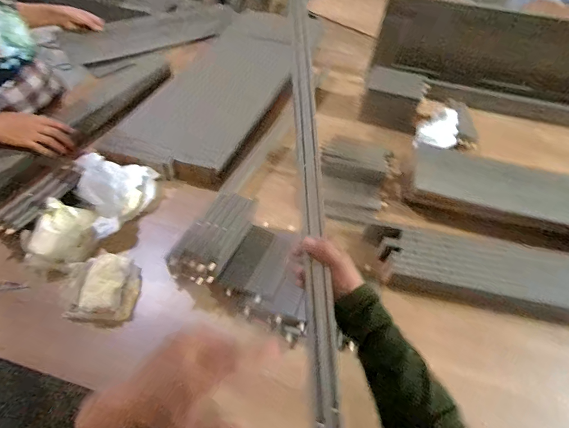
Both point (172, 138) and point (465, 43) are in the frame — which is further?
point (465, 43)

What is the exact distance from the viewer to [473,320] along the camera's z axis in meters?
0.718

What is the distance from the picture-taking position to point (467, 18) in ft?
3.439

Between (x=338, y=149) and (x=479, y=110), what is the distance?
0.723 m

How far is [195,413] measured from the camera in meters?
0.285

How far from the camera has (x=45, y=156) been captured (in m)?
0.760

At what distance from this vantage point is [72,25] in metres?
1.081

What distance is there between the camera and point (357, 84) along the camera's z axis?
1.081m

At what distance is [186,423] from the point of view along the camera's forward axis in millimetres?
282

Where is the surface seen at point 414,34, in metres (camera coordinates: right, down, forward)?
(0.436, -0.600, 1.093)

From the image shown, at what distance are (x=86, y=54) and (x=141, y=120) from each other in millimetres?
608

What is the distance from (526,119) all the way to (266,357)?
123.5 cm

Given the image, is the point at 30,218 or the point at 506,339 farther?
the point at 506,339

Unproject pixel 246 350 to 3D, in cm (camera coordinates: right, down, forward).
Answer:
(-6.5, 23.4, 56.0)

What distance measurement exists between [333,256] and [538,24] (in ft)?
3.726

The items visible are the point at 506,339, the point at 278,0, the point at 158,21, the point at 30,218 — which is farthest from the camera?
the point at 278,0

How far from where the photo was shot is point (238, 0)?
2.311 meters

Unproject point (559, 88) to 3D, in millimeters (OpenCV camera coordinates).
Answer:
(911, -417, 1083)

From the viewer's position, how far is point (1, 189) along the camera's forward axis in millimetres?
713

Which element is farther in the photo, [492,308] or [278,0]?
[278,0]

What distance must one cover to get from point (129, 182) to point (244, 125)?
0.356 metres

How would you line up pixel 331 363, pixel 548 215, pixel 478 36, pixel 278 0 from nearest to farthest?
pixel 331 363
pixel 548 215
pixel 478 36
pixel 278 0

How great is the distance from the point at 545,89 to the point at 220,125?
3.569 ft
